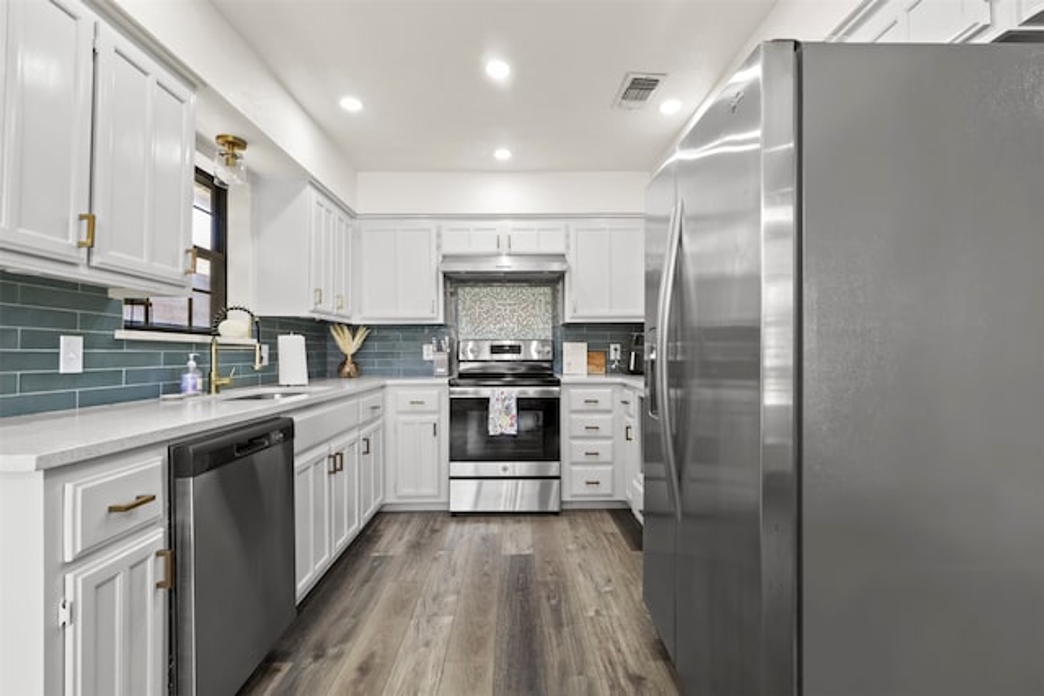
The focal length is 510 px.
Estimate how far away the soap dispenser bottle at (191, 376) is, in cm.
231.2
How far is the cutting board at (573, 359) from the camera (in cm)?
420.7
